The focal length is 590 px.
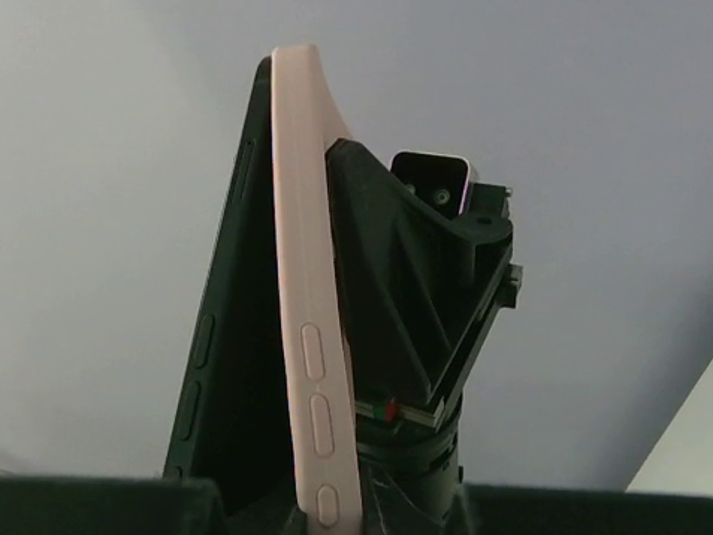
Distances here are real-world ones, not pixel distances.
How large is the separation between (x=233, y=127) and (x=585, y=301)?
1.324 feet

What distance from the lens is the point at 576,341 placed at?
0.624 metres

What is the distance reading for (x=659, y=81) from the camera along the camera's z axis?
0.550 meters

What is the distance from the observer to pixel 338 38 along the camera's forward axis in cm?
57.5

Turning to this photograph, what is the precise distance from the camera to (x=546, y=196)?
0.589 meters

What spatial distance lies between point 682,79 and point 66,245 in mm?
666

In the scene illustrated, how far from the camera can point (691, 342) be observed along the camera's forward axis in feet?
1.964

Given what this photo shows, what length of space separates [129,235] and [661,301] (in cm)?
56.9

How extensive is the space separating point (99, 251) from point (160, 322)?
4.21 inches

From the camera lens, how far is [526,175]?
1.928ft

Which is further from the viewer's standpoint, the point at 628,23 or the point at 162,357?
the point at 162,357

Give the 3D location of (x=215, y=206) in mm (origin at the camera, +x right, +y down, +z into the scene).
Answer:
(-153, -66, 635)

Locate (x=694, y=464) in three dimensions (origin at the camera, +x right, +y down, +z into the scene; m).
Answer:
(0.266, 0.154, 0.477)

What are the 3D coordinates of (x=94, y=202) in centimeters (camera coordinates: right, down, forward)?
(-29.4, -7.3, 64.5)

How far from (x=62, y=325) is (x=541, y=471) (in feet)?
1.914

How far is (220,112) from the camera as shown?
0.605 m

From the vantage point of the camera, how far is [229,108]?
603mm

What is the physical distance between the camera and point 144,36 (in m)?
0.586

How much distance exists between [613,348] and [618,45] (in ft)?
0.994
